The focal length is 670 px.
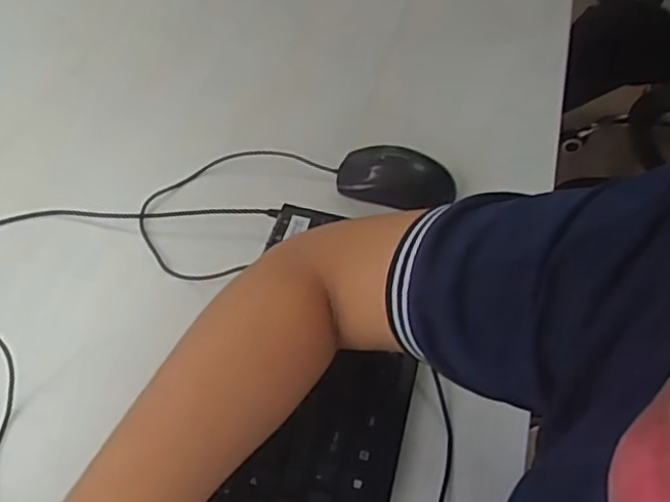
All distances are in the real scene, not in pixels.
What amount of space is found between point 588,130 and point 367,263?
1.417 metres

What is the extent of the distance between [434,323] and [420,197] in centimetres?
27.5

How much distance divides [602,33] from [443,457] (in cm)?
100.5

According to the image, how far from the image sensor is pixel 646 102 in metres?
1.005

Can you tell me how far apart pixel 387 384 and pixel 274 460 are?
89 mm

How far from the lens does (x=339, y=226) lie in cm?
42.1

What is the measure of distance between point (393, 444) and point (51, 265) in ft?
0.984

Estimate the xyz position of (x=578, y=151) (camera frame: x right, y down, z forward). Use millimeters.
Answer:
(598, -245, 1653)

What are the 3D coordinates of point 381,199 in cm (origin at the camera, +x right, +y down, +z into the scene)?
(4.1, -4.5, 58.6)

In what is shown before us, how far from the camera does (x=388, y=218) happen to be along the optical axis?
399 millimetres

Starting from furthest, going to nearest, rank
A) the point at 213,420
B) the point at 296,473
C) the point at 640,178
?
1. the point at 296,473
2. the point at 213,420
3. the point at 640,178

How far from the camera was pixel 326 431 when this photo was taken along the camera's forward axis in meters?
0.428

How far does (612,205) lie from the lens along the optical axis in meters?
0.303

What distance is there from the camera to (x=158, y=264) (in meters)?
0.547

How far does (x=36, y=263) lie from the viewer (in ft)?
1.731

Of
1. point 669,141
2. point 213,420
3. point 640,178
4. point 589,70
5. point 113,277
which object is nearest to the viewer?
point 640,178

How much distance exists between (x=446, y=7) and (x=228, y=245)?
53.9 centimetres

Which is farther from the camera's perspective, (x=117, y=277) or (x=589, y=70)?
(x=589, y=70)

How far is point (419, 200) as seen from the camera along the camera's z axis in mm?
593

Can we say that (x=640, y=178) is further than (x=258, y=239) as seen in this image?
No

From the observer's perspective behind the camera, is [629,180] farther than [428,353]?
No

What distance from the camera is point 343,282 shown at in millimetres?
381

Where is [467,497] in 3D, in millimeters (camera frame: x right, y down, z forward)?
(84, 156, 427)
